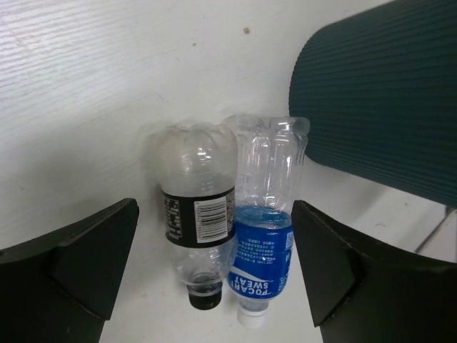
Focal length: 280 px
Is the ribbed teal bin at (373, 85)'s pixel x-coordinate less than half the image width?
No
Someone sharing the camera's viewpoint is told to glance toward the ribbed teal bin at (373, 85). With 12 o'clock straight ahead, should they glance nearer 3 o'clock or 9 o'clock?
3 o'clock
